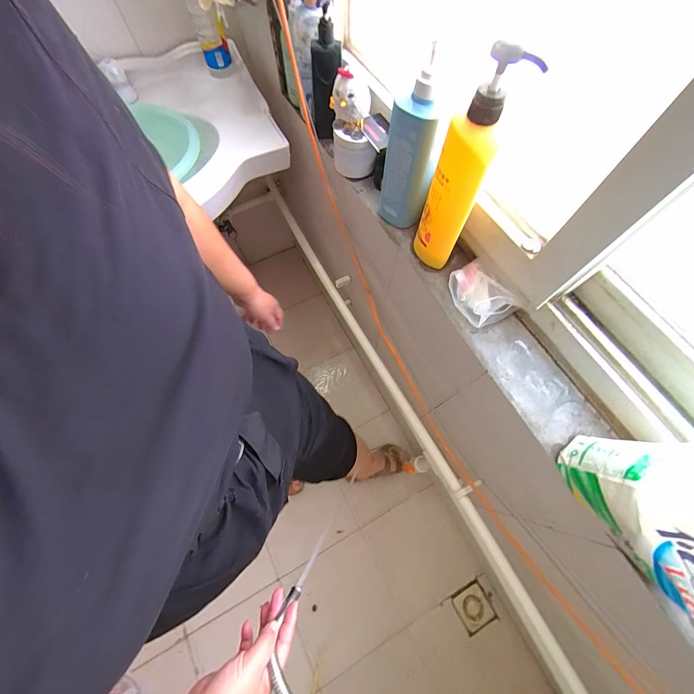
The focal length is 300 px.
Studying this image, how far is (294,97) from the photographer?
2.124ft

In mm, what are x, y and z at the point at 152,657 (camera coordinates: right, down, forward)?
(-570, 907, 879)

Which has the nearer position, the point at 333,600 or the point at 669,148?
the point at 669,148

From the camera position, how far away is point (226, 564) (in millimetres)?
304

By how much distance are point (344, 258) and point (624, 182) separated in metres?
0.753

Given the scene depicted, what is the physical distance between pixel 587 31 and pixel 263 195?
1.074 metres

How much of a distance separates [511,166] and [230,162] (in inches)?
24.20

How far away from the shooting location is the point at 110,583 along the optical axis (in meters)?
0.141

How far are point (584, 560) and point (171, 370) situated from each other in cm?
55.1

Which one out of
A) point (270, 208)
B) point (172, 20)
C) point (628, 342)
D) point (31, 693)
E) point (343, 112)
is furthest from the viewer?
point (270, 208)

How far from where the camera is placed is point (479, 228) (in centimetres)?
45.0

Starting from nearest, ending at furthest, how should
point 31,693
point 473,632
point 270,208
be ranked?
point 31,693, point 473,632, point 270,208

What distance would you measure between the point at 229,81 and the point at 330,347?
0.894 m

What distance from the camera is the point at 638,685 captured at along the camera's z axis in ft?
1.155

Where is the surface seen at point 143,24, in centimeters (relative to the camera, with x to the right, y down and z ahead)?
(-46.2, -73.3, 68.5)

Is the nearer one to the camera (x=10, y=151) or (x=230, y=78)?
(x=10, y=151)

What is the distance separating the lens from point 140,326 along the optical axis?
155 mm

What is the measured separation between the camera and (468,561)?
38.62 inches

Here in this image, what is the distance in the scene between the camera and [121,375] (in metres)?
0.147

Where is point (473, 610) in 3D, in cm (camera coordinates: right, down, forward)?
(40.3, 84.2, 96.0)

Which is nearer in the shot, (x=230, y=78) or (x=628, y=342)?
(x=628, y=342)

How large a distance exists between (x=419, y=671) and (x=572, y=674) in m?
0.578

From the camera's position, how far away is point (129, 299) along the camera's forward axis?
0.500 feet
